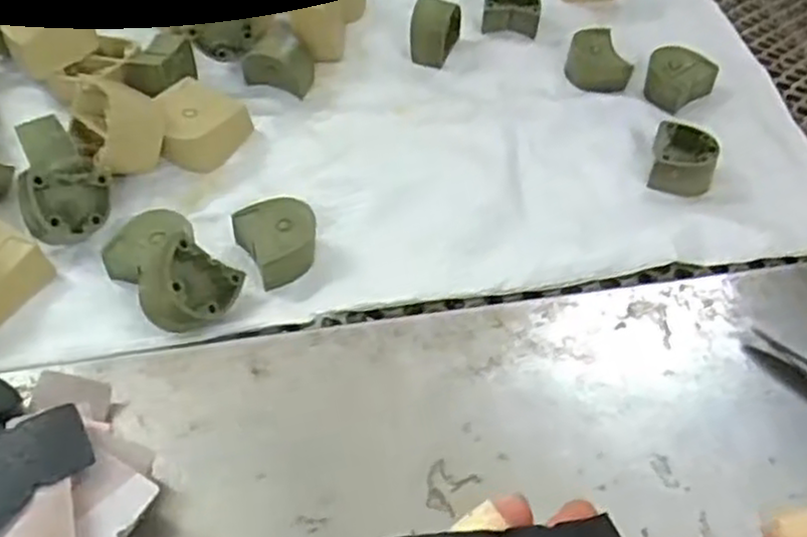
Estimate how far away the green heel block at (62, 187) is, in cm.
44.2
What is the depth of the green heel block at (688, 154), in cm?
49.9
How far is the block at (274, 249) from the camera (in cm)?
43.4
